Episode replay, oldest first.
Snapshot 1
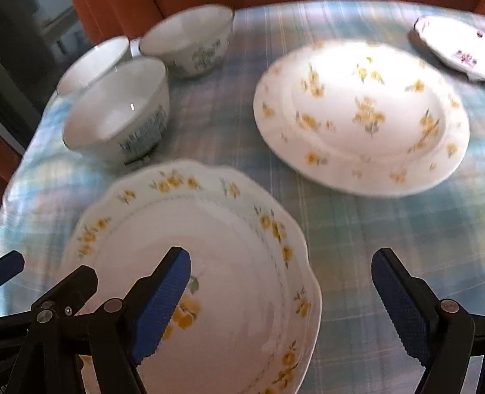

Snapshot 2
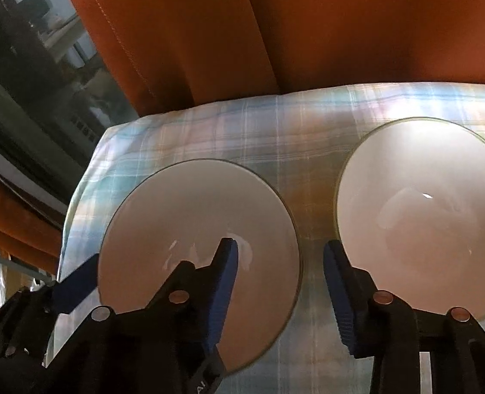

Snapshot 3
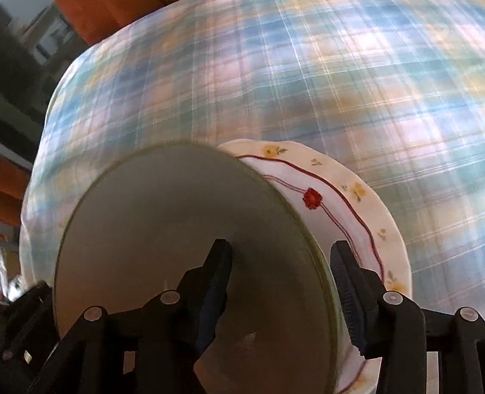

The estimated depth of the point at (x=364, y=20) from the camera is 25 centimeters.
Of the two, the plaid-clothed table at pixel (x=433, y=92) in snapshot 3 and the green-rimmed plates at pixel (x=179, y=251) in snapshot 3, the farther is the plaid-clothed table.
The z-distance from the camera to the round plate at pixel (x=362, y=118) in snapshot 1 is 23 centimeters.
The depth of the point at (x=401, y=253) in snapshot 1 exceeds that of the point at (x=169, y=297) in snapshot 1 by 8 centimeters.
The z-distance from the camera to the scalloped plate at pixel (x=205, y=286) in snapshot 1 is 19 centimeters.
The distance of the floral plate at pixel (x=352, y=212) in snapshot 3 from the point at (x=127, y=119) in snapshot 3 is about 28 centimeters.
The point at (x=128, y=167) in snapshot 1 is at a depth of 27 centimeters.
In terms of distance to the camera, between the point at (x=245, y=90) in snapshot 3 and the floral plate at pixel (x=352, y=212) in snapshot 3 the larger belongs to the point at (x=245, y=90) in snapshot 3.
